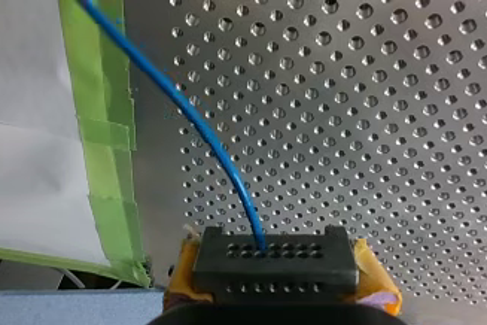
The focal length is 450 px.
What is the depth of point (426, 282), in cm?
45.7
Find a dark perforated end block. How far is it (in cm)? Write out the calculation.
Pixel: (303, 272)
Edge pixels: (195, 264), (355, 264)
Size in the image = 355 - 195 = 160 px
Real size ≈ 4.0 cm
Depth = focal length * real size / size in the image = 450 * 4.0 / 160 = 11.2 cm
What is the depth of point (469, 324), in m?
0.510
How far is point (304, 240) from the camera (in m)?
0.120
